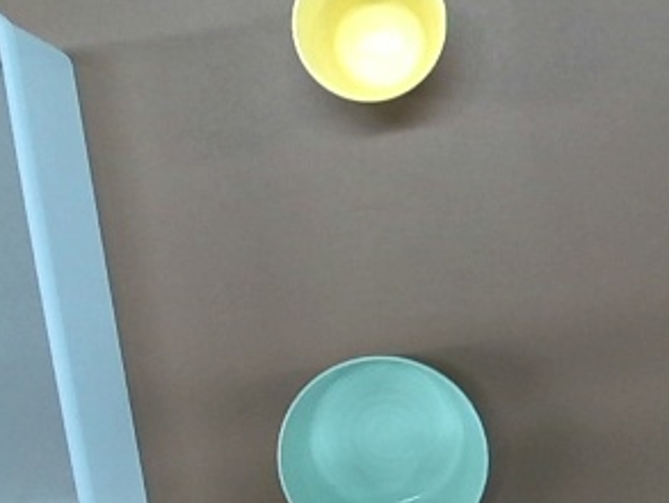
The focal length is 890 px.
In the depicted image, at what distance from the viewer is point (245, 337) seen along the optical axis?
0.55m

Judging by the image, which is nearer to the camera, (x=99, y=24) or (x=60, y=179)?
(x=60, y=179)

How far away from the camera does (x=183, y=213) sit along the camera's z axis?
0.54m

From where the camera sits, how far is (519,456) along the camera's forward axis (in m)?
0.54

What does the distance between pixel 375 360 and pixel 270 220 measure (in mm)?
104

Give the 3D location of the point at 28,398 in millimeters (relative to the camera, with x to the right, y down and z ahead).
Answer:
(-189, 91, 561)

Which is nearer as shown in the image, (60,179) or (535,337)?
(60,179)

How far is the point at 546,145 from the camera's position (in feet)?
1.67

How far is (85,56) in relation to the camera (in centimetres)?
53.1

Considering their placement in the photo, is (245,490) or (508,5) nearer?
(508,5)

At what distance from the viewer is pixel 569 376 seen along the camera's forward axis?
52.6 cm

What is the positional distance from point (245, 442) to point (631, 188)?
280 millimetres

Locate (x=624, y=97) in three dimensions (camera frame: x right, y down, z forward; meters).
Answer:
(0.168, -0.089, 0.500)

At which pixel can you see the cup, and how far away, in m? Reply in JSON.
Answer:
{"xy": [371, 26], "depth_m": 0.509}

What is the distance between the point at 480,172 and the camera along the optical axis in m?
0.52

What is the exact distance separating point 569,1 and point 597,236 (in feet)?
0.45

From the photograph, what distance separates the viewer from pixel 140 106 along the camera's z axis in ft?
1.75

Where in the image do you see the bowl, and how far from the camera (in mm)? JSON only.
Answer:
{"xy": [384, 460], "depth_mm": 542}

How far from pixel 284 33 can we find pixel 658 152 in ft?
0.75
